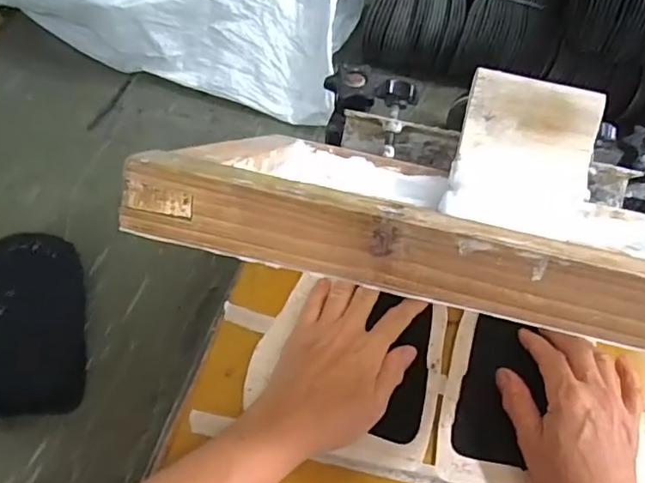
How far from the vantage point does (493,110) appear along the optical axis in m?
0.424

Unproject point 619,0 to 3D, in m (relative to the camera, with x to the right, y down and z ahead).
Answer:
(0.302, -0.245, 0.570)

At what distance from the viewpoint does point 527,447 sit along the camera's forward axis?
1.249 feet

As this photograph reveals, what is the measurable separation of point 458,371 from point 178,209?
27.3 cm

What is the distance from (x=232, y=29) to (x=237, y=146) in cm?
35.9

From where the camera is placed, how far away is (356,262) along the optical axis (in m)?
0.231

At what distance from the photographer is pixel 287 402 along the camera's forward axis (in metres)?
0.371

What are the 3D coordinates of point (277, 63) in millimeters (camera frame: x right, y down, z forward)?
(-49, -198, 652)

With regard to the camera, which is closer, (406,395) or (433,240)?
(433,240)

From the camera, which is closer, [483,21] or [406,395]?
[406,395]

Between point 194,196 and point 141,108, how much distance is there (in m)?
0.480

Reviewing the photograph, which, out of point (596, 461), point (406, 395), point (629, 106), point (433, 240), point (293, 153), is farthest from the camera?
point (629, 106)

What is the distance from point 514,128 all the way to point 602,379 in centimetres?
19.1

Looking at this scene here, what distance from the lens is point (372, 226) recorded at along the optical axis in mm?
226

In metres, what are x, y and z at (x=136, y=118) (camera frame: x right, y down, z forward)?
(-0.206, -0.137, 0.663)

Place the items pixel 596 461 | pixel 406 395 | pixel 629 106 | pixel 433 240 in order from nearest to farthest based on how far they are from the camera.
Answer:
pixel 433 240, pixel 596 461, pixel 406 395, pixel 629 106

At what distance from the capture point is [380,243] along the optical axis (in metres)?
0.227

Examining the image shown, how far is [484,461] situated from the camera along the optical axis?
0.391m

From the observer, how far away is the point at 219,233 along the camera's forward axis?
240mm

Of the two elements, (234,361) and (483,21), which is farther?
(483,21)

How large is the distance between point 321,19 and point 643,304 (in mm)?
507

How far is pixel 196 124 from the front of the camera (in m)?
0.665

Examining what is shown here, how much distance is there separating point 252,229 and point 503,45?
0.539m
